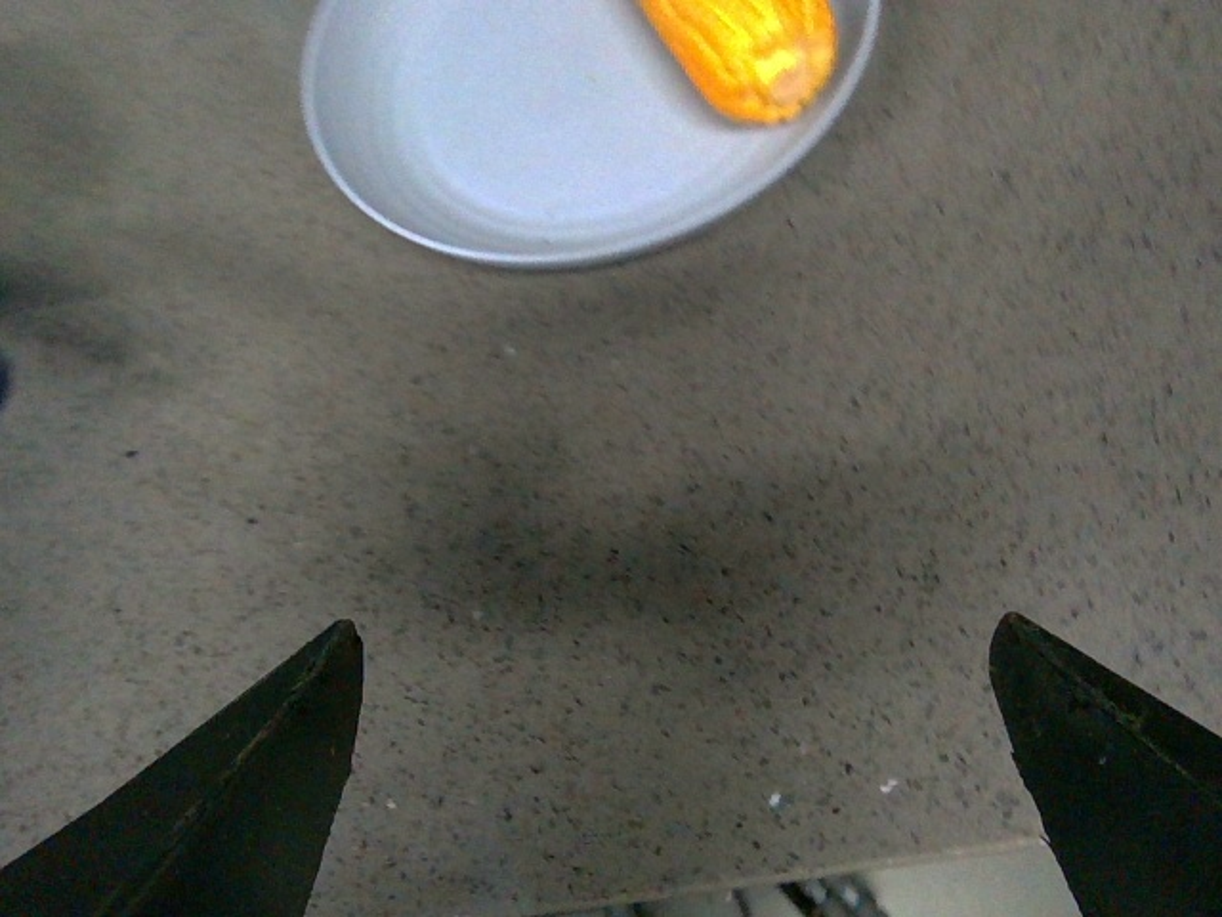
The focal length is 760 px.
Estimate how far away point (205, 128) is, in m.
0.347
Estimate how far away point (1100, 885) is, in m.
0.082
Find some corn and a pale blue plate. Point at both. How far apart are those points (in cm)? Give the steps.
Corn: pixel (745, 42), depth ≈ 24.8 cm
Pale blue plate: pixel (554, 132), depth ≈ 30.0 cm
Difference across the image ≈ 6.7 cm
Depth difference = 30.0 - 24.8 = 5.2 cm
Distance = sqrt(difference across the image^2 + depth difference^2) = sqrt(6.7^2 + 5.2^2) = 8.5 cm
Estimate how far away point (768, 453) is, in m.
0.247
